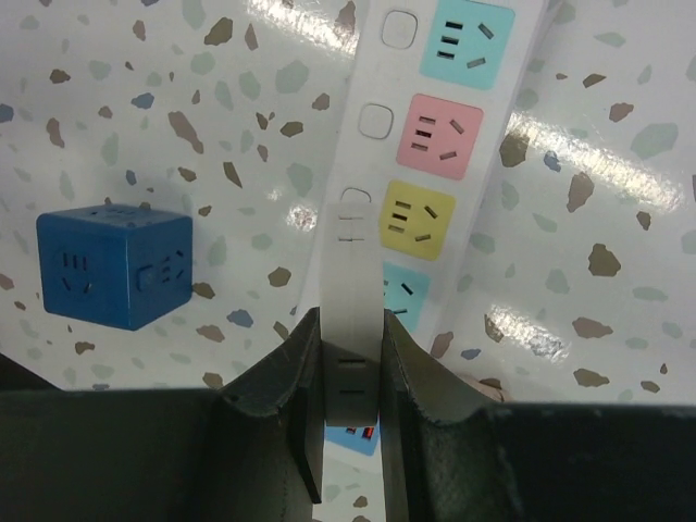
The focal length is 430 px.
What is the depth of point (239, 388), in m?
0.08
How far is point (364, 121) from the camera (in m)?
0.21
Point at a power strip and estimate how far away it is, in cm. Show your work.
Location: (440, 65)
Edges: (340, 131), (487, 180)
Apparent size = √((487 − 340)² + (180 − 131)²) = 155 px
Real size ≈ 7.6 cm
Depth = focal length × real size / apparent size = 430 × 7.6 / 155 = 21.1 cm
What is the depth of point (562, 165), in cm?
22.1
